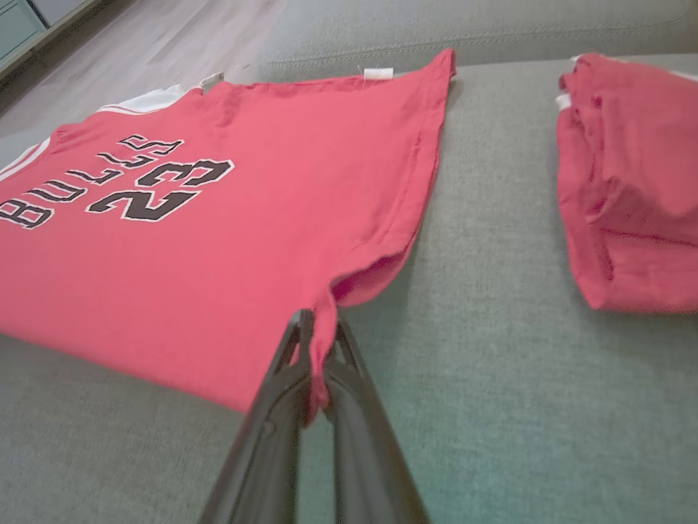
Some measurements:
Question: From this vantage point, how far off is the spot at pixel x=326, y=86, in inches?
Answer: 13.0in.

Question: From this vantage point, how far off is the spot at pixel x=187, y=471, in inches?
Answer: 5.9in.

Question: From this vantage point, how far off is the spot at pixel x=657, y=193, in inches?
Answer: 6.0in.

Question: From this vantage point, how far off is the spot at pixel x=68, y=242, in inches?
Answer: 8.2in.

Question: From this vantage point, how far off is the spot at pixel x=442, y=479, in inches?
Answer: 5.4in.

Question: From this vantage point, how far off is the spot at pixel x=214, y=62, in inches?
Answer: 55.3in.

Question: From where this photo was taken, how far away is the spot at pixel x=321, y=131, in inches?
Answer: 10.9in.

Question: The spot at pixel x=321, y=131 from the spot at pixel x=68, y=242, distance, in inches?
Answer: 7.5in.

